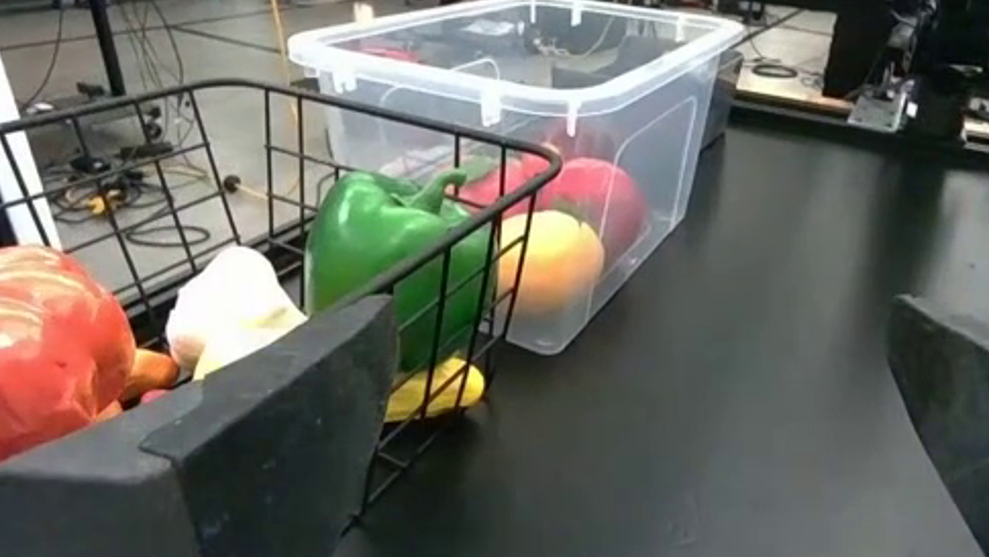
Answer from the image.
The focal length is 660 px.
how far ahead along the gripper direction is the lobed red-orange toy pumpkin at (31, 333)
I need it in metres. 0.060
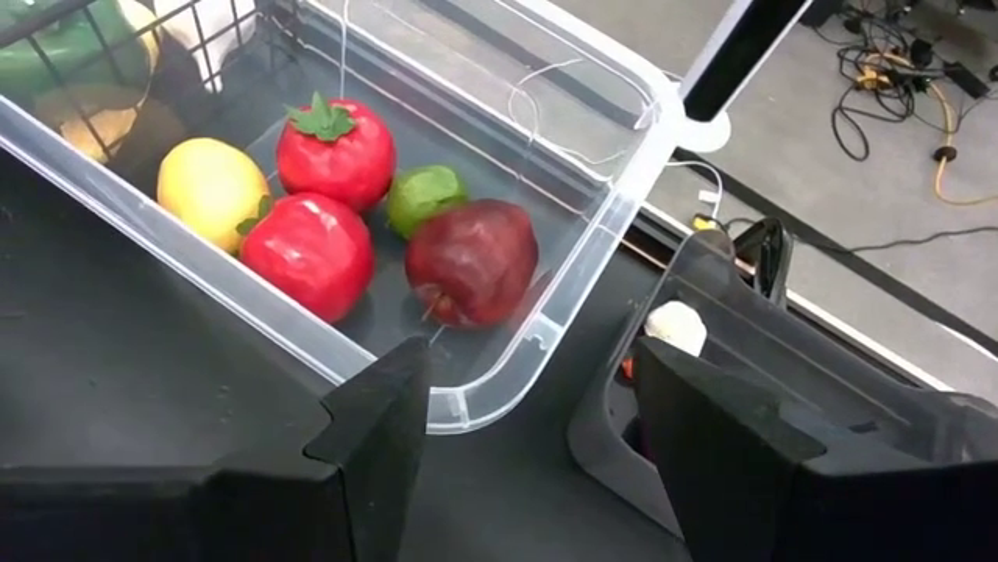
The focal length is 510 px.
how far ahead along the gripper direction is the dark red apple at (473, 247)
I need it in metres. 0.160
